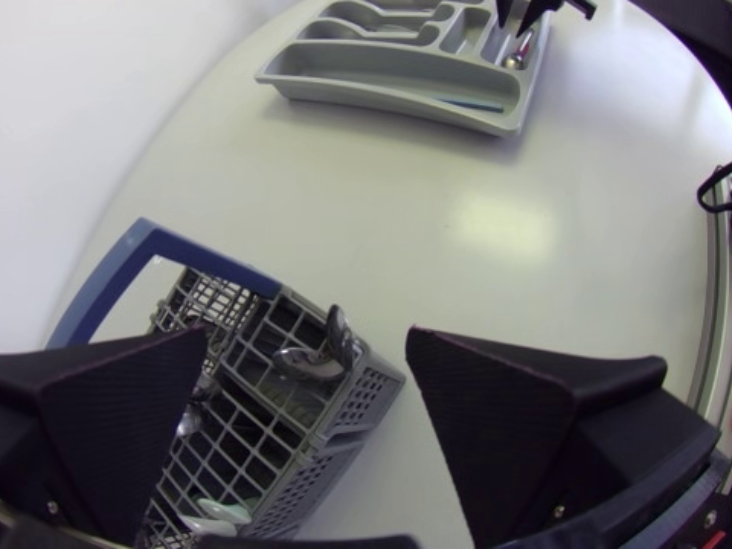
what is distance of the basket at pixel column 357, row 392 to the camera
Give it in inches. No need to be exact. Looks like 7 inches.
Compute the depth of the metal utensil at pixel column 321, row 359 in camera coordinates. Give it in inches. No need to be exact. It's 6 inches away.
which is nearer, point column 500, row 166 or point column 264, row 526 Point column 264, row 526 is the nearer one.
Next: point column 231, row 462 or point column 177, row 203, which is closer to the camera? Point column 231, row 462, by the look of it.
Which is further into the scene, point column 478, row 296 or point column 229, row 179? Point column 229, row 179 is further away.
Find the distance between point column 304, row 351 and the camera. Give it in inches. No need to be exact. That's 6 inches.
